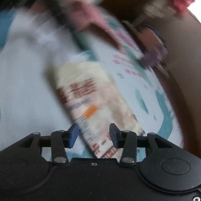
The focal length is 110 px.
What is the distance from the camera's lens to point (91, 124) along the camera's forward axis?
0.677 ft

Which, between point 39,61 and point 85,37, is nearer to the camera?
point 39,61

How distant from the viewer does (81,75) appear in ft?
0.757

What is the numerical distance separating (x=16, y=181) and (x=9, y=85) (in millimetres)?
157

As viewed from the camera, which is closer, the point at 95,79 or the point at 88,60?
the point at 95,79

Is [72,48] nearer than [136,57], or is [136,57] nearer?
[72,48]

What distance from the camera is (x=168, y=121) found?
54.4 cm

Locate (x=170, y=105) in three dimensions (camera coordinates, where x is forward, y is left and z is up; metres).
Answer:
(0.733, -0.519, -0.037)

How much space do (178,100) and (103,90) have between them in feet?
4.289

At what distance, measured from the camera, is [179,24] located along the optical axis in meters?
1.051

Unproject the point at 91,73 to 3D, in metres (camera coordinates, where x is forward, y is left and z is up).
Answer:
(0.250, 0.020, 0.059)

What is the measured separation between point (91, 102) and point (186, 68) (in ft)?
4.878

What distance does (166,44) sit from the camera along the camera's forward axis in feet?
4.150

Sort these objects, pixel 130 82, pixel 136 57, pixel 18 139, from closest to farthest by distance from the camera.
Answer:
pixel 18 139 → pixel 130 82 → pixel 136 57

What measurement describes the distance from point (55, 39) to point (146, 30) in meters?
1.094

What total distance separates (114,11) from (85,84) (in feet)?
5.143

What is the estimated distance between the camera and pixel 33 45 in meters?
0.196

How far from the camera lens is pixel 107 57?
0.385 metres

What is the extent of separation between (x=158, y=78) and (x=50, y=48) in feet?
2.686

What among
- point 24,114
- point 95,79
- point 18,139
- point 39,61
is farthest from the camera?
point 95,79

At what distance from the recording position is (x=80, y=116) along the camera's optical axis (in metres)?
0.199

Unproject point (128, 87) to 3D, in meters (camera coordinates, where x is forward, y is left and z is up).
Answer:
(0.372, -0.091, 0.041)

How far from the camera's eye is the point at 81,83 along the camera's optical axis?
225 mm
